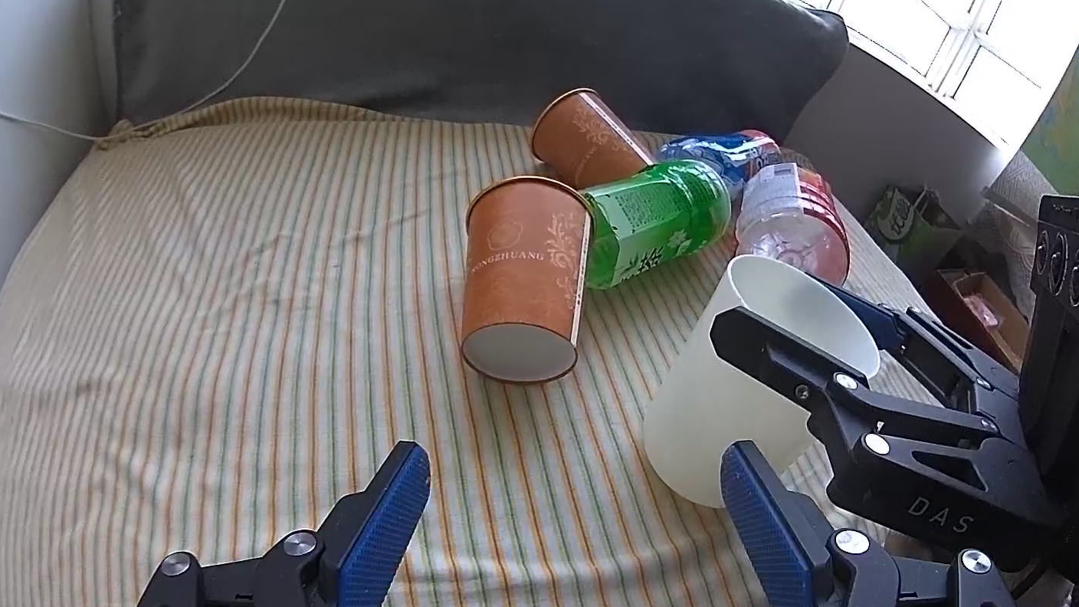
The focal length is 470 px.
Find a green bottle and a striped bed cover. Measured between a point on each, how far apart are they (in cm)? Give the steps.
Green bottle: pixel (651, 219), depth ≈ 26.7 cm
Striped bed cover: pixel (224, 319), depth ≈ 20.7 cm
Gap in the image plane ≈ 24.3 cm
Depth gap = 26.7 - 20.7 = 6.0 cm
Straight-line distance = √(gap in the image plane² + depth gap²) = √(24.3² + 6.0²) = 25.0 cm
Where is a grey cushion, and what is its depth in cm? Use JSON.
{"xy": [459, 15], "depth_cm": 36.3}
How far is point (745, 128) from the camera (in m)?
0.546
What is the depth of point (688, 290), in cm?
31.6
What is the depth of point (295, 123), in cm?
34.0
